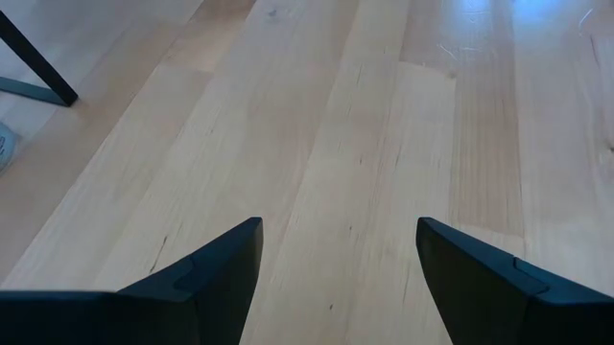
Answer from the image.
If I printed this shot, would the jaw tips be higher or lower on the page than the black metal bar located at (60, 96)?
lower
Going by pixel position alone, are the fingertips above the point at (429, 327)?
yes
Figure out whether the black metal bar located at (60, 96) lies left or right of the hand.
left
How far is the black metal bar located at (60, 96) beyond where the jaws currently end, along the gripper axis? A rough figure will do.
12 centimetres
